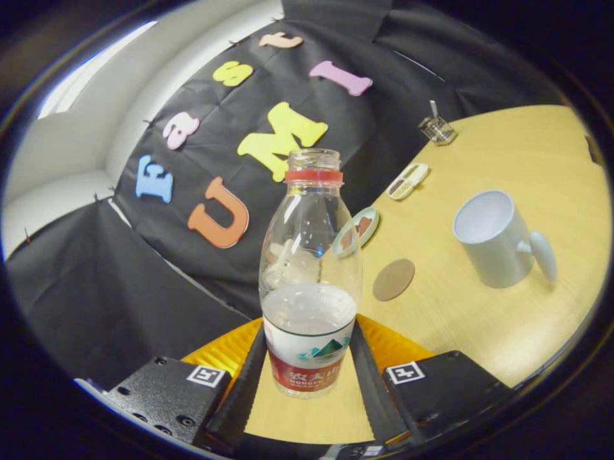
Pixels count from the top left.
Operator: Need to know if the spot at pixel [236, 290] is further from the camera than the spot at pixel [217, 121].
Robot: yes
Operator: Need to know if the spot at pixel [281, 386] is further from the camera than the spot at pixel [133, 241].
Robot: no
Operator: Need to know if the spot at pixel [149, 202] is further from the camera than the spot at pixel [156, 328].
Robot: yes
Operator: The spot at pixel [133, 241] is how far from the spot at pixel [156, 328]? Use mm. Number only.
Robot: 611
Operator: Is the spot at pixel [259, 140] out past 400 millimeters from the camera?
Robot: yes
